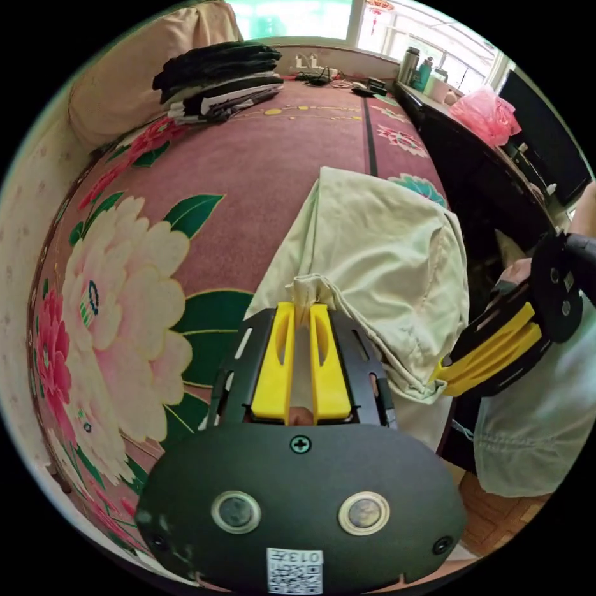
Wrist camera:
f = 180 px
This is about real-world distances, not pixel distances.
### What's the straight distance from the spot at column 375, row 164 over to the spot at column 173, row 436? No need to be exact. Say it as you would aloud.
five hundred forty-seven millimetres

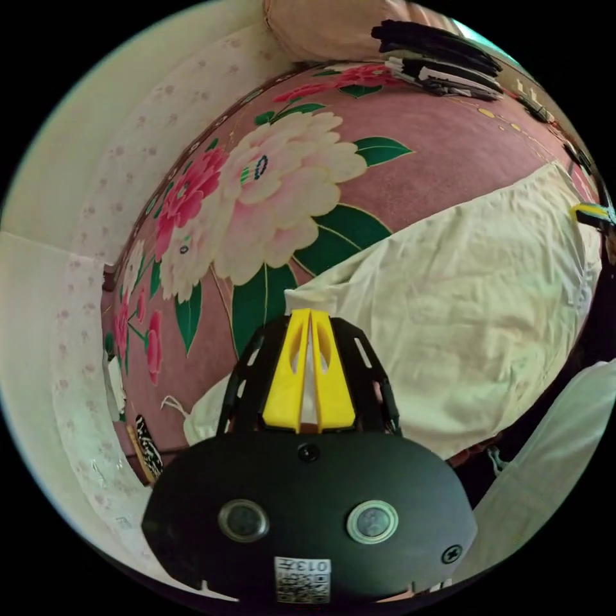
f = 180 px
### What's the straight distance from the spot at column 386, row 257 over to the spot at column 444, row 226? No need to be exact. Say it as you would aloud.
eighty-three millimetres

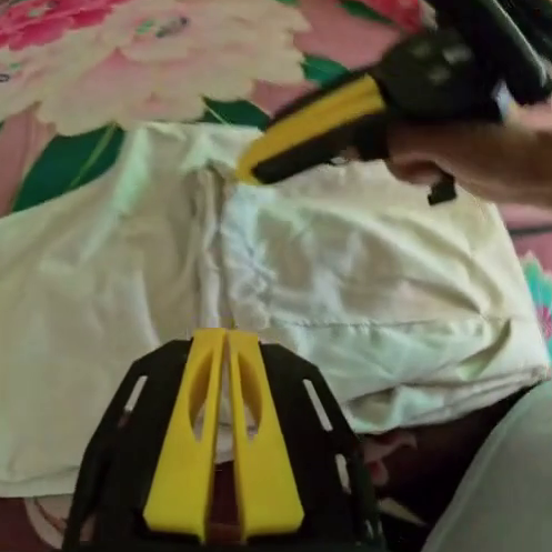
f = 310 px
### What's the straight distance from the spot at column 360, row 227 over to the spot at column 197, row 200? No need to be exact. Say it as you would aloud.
one hundred twenty-six millimetres

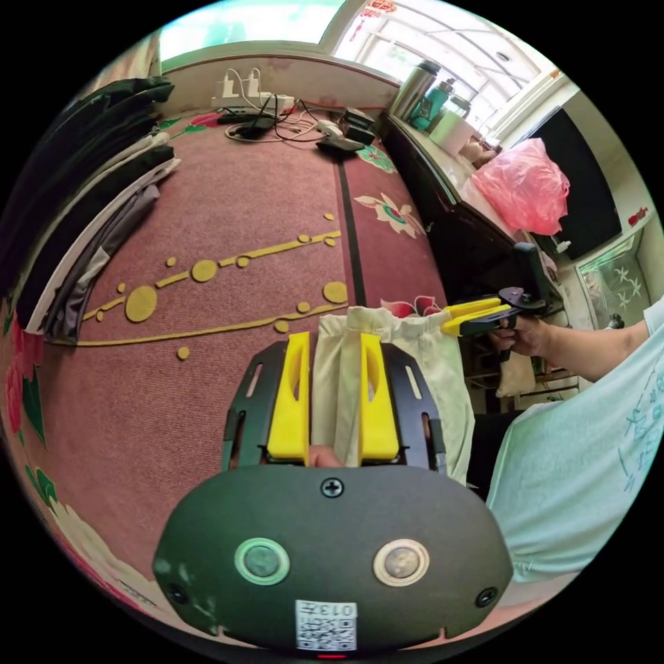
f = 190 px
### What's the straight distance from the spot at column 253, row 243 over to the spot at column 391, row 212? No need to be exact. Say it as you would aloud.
two hundred sixty millimetres

